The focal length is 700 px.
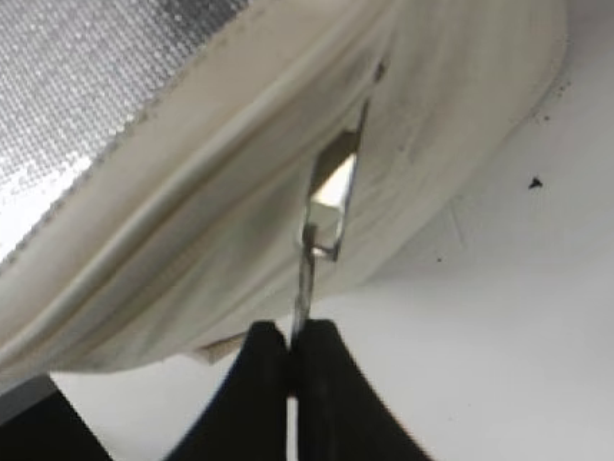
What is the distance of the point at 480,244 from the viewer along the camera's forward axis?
20.7cm

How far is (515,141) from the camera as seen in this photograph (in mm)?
202

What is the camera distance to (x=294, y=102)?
98 millimetres

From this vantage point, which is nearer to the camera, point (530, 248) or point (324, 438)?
point (324, 438)

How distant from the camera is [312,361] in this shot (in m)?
0.102

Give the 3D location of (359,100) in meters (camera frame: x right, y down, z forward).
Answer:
(0.009, -0.021, 0.113)

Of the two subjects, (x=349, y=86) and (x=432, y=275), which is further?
(x=432, y=275)

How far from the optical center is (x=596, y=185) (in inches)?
7.55

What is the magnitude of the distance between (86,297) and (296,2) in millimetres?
56

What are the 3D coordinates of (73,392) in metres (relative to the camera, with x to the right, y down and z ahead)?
(-0.097, 0.068, 0.292)

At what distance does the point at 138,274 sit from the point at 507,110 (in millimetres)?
113

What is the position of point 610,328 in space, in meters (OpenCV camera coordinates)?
(0.082, 0.027, 0.191)

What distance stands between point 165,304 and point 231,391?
0.036 metres

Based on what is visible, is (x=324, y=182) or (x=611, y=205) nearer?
(x=324, y=182)

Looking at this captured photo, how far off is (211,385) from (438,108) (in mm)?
152

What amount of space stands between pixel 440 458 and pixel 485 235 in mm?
70

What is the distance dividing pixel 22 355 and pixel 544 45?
5.64 inches

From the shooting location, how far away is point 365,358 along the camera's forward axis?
22.7 centimetres

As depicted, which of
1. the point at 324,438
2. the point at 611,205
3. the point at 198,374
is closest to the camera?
the point at 324,438

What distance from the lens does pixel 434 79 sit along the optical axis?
135 millimetres

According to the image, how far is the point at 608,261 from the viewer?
7.52 inches

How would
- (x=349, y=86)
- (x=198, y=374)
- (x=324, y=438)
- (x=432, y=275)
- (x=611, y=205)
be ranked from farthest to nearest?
(x=198, y=374) → (x=432, y=275) → (x=611, y=205) → (x=349, y=86) → (x=324, y=438)

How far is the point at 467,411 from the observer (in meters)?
0.211
